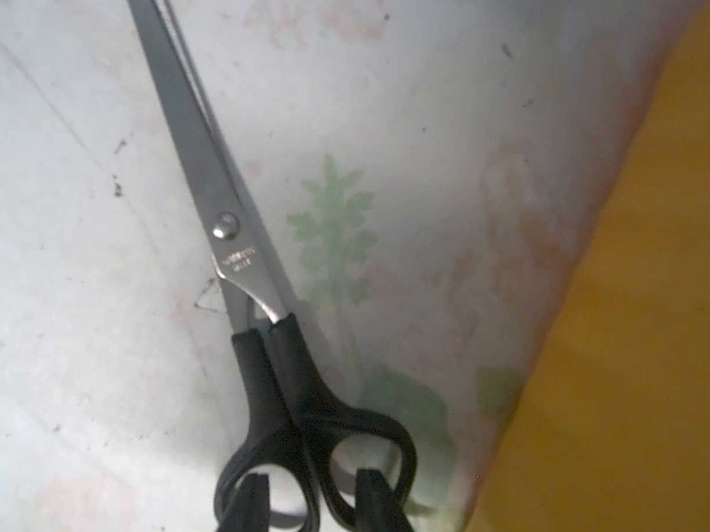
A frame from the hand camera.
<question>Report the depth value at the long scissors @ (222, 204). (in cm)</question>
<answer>9.1 centimeters</answer>
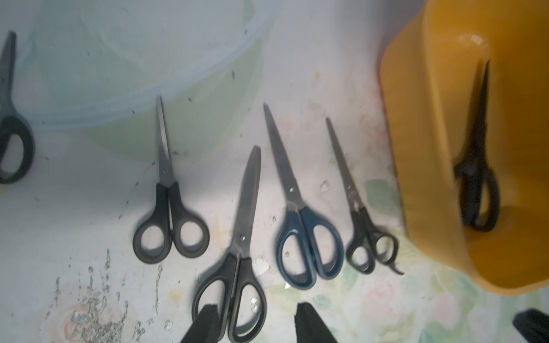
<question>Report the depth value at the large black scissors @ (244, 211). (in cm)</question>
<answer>20.1 centimeters</answer>
